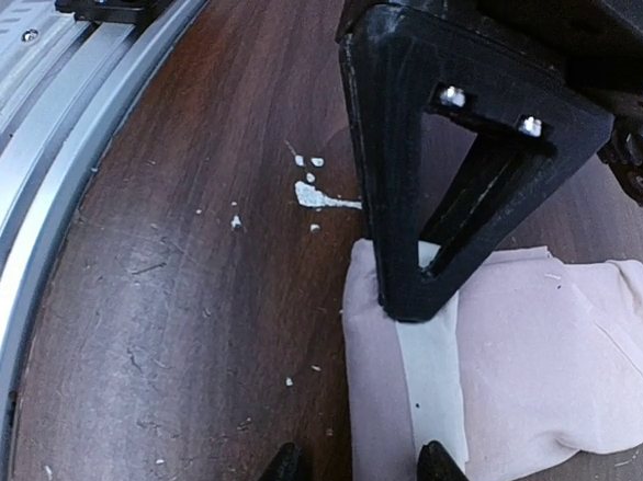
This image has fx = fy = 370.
- Does the cloth near (566,351) sit on the left-hand side of the gripper in this picture?
- nope
- Teleop check — nudging the hand 8 cm forward, would it still be short of the cloth near (566,351)?
- nope
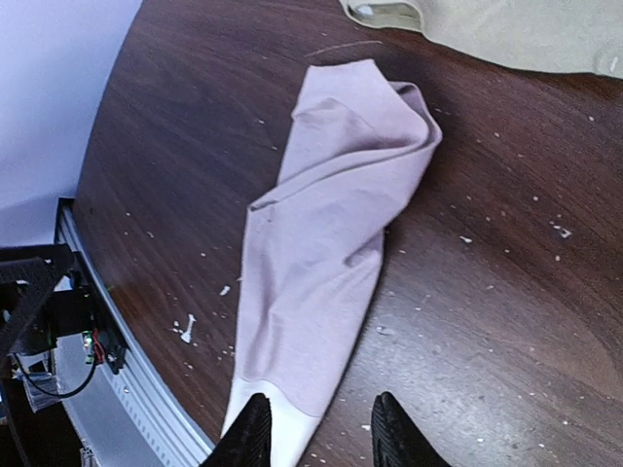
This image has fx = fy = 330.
- Does the pink cloth near (364,136) sit on the left-hand side of the gripper in this picture?
- nope
- Teleop check — nudging the hand 20 cm forward, would it still be short of the pink cloth near (364,136)?
- nope
